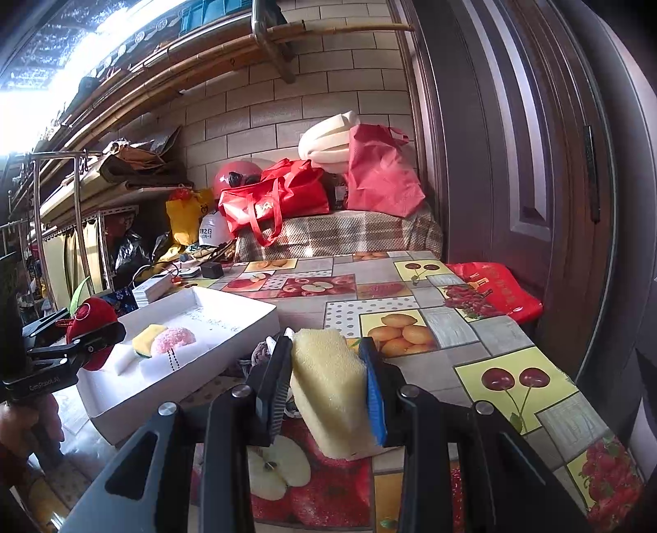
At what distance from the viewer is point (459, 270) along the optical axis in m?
0.756

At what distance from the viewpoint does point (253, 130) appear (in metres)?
1.096

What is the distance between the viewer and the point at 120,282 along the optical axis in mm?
1006

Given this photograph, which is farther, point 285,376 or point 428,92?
point 428,92

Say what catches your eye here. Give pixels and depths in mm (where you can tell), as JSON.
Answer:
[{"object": "box", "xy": [246, 315]}, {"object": "fruit-print tablecloth", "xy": [451, 352], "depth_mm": 277}, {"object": "small yellow sponge", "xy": [148, 334], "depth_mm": 314}, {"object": "pink puff", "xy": [172, 338], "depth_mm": 263}]

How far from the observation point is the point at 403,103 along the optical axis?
0.973 meters

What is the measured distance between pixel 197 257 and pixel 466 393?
3.564 ft

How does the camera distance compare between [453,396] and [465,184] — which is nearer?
[453,396]

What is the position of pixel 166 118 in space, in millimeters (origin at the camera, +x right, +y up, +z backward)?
(-968, 980, -1092)

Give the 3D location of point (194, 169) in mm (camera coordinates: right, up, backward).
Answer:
(-727, 605, -1182)

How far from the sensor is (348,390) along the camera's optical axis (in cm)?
9.7

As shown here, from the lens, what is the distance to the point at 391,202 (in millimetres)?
763

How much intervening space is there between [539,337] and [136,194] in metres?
1.525

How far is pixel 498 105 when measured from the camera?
52.7cm

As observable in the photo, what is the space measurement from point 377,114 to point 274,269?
907 mm

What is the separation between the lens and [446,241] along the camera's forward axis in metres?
0.801

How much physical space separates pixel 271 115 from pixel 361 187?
2.298 feet

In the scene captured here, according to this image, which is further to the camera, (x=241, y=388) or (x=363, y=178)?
(x=363, y=178)
